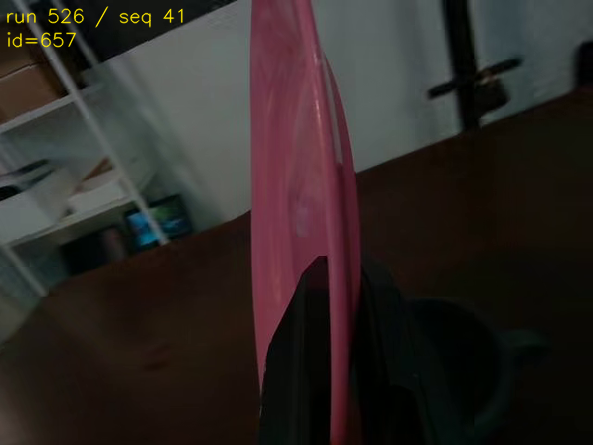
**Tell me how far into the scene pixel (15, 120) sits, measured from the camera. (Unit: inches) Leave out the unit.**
40.3

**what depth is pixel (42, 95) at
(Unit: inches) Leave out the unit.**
39.9

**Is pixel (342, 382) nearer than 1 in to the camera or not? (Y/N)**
N.

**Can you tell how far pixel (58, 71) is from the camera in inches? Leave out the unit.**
37.6

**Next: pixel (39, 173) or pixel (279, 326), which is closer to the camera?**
pixel (279, 326)

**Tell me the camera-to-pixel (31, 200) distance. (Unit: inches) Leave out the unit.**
43.1

